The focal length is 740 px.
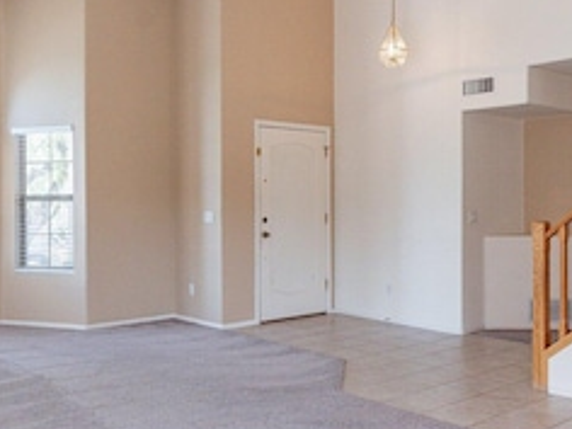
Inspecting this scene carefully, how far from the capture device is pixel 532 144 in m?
7.19

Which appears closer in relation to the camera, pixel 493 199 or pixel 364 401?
pixel 364 401

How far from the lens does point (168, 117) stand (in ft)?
25.5

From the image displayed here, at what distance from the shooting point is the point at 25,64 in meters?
7.67

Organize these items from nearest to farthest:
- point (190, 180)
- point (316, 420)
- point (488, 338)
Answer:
point (316, 420) < point (488, 338) < point (190, 180)

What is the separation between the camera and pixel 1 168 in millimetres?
7805

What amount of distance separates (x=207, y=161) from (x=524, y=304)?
339 cm

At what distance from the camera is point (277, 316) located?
24.6 feet

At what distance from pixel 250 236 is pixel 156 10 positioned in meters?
2.53

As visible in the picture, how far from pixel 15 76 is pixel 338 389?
489 cm

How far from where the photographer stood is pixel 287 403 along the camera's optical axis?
4.66m

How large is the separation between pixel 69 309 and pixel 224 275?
5.19ft

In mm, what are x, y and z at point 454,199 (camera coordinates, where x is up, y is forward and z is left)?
(133, 6555, -1536)

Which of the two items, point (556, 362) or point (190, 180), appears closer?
point (556, 362)

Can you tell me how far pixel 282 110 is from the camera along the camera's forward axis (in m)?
7.51

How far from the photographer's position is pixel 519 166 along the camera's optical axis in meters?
7.22

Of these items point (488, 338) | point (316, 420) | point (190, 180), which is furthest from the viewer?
point (190, 180)

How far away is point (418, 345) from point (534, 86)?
7.82 feet

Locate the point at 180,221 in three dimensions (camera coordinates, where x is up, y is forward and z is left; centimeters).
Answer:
(-7, 780, 107)

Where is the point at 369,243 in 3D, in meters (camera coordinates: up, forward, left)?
(-0.29, 7.50, -0.88)

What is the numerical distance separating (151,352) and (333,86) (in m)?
3.38

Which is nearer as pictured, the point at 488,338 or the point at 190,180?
the point at 488,338

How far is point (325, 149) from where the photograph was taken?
7.81 meters
